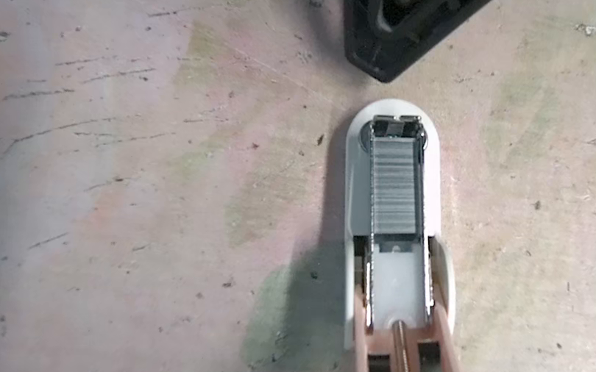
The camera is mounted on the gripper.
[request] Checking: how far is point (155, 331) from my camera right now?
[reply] The depth is 5.8 inches.
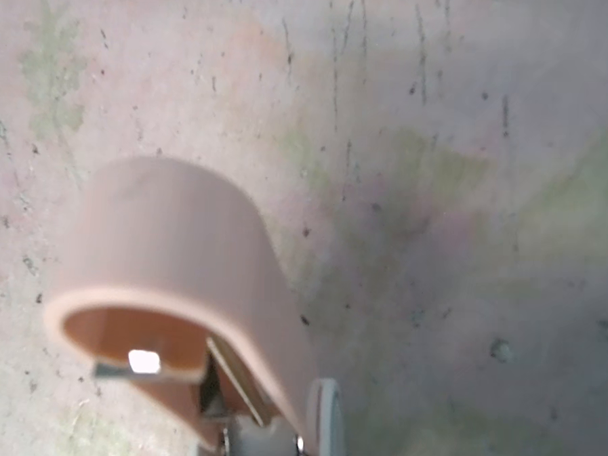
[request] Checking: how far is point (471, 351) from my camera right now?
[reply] The depth is 3.9 inches.
